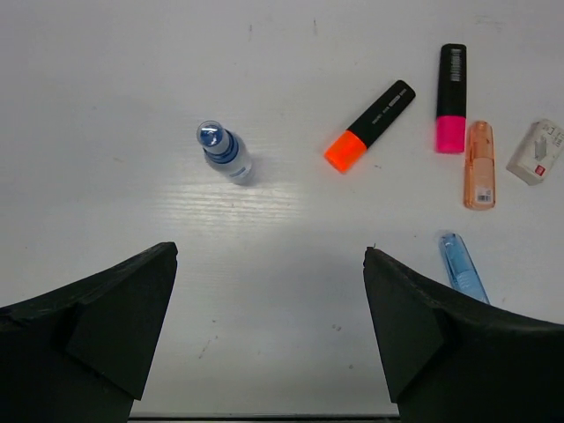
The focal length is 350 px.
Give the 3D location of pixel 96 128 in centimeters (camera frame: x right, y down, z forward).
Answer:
(-18.2, -8.5, 33.7)

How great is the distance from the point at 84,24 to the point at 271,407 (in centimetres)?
41.8

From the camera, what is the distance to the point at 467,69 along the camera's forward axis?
33.8cm

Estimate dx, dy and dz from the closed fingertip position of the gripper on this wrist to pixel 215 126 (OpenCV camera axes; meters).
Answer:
(-0.033, -0.069, 0.054)

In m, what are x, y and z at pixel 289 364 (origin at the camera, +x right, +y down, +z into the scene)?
(0.007, 0.143, 0.329)

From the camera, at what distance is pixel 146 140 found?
337mm

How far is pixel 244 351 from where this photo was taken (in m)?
0.33

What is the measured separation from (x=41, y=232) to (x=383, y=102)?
0.35m

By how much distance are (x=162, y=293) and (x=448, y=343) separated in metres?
0.10

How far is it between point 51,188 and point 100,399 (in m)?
0.31

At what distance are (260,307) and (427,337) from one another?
0.858 ft

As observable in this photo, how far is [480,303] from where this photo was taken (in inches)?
3.27

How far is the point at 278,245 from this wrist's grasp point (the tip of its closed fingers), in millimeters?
184

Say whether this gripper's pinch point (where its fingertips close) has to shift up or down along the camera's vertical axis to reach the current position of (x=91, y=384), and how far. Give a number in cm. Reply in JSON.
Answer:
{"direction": "down", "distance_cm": 2.6}

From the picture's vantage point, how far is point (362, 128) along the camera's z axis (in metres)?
0.32

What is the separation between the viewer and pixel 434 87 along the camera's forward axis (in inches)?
13.29

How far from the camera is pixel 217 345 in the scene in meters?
0.33

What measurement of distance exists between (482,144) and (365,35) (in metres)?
0.15

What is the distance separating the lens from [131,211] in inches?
13.17

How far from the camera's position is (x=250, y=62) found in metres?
0.34

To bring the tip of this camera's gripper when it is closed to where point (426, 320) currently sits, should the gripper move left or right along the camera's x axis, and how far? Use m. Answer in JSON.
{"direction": "right", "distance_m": 0.041}

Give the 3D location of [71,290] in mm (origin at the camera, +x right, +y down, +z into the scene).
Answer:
(-56, 20, 91)
